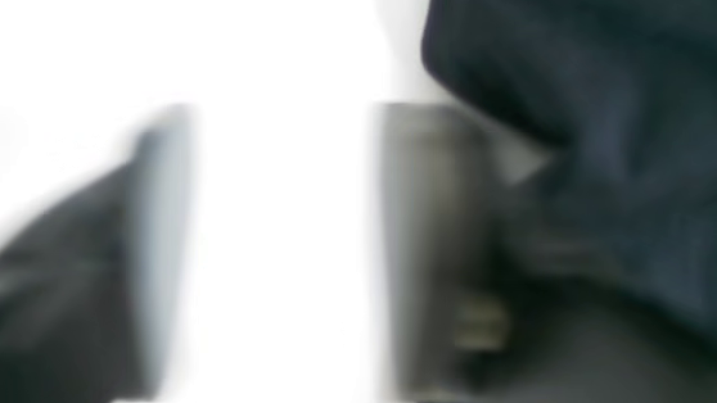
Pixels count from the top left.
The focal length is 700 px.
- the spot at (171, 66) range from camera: 0.16 meters
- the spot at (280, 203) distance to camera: 0.17 meters
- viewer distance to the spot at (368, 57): 0.17 meters
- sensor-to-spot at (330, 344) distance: 0.18 meters
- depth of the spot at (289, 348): 0.18 meters
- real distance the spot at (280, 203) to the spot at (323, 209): 0.01 meters
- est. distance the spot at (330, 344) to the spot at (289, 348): 0.01 meters
